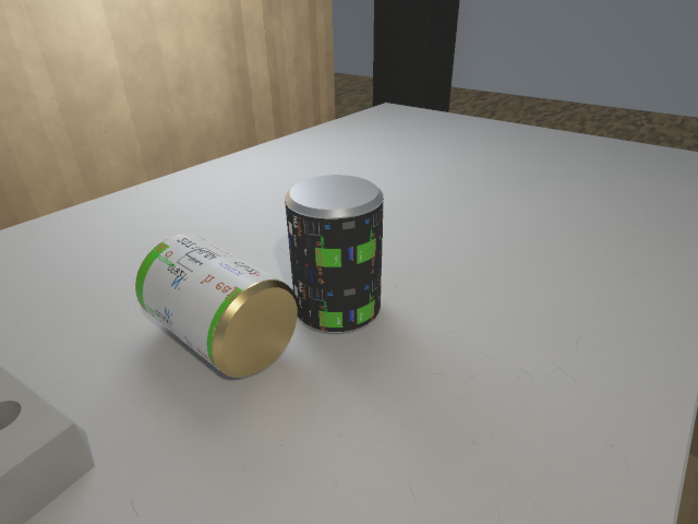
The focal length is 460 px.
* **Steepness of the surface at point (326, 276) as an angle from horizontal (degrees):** 90
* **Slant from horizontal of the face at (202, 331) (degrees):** 69
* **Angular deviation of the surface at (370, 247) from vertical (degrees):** 0
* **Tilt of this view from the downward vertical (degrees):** 58
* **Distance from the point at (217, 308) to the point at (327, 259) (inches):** 3
